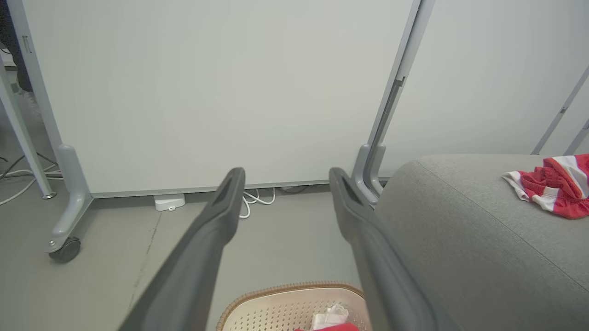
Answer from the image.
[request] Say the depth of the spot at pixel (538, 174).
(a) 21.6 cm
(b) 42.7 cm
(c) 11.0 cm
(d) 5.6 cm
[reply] (b)
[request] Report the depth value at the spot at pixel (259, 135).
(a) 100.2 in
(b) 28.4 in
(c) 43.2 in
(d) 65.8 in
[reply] (b)
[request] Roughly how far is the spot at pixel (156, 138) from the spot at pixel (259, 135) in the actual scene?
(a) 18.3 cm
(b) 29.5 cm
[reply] (b)
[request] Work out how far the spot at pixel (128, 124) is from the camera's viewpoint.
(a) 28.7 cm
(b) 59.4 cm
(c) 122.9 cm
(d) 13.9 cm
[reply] (b)
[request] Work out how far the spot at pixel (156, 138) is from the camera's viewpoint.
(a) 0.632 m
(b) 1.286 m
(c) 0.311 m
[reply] (a)
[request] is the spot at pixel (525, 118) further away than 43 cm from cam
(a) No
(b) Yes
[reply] (b)
